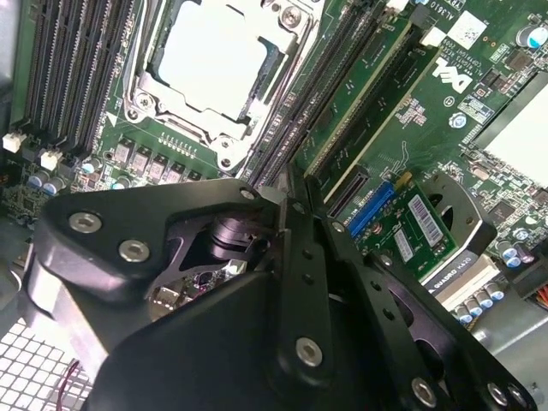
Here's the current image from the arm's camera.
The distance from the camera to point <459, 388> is 3.3 inches.
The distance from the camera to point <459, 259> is 5.2 inches.
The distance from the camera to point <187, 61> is 6.3 inches.
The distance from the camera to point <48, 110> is 7.2 inches.
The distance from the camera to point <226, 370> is 2.4 inches.
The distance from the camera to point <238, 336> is 2.7 inches.
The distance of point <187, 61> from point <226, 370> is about 5.6 inches.
